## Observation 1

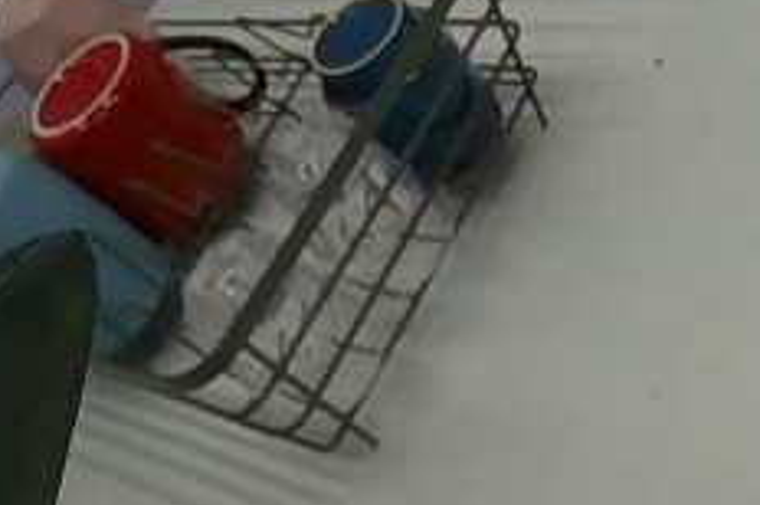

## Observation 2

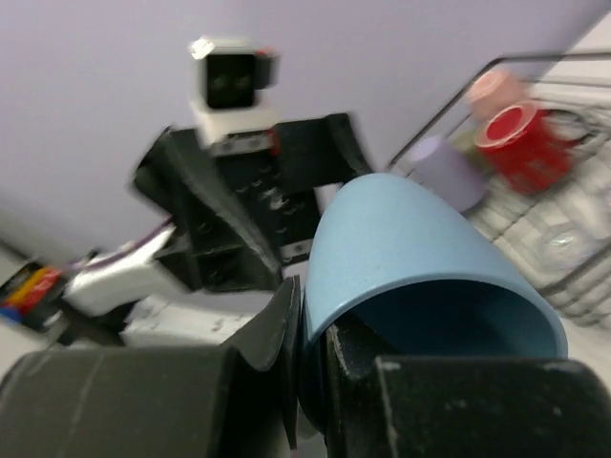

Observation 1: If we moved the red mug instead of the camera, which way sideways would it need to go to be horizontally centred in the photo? right
